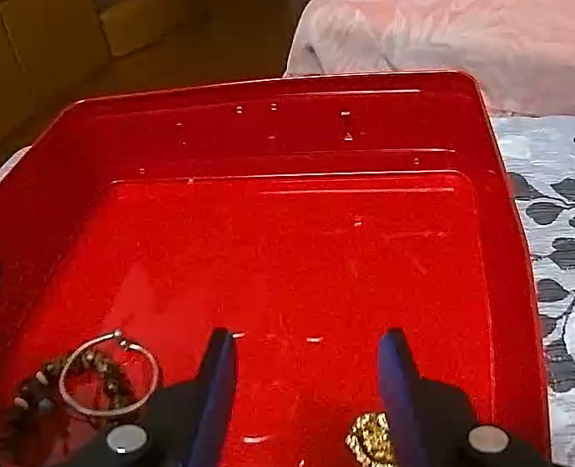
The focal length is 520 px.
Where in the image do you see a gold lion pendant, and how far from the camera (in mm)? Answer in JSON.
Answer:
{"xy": [369, 444], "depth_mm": 183}

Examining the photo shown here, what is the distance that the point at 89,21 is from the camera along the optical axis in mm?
1609

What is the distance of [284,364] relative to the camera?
0.722ft

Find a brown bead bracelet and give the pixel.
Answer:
[41,405]

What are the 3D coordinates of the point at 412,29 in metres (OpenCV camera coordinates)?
(0.166, -0.273, 0.636)

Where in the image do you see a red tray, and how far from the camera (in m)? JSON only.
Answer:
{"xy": [272, 98], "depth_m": 0.282}

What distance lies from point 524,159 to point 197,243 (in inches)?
8.02

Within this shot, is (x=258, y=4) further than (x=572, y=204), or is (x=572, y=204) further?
(x=258, y=4)

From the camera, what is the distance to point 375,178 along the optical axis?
11.86 inches

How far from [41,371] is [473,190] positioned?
24.8cm

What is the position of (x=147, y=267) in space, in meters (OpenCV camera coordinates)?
(-0.079, 0.019, 0.281)

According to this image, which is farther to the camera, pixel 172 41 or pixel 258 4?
pixel 258 4

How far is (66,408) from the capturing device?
0.693 feet

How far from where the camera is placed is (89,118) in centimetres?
30.6

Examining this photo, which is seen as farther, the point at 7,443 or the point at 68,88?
the point at 68,88

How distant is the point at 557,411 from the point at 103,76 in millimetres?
1863

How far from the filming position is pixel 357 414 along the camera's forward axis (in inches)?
7.73

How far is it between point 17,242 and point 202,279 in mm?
106

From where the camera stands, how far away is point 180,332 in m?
0.24

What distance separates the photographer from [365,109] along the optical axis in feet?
0.90

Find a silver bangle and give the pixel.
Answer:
[108, 380]
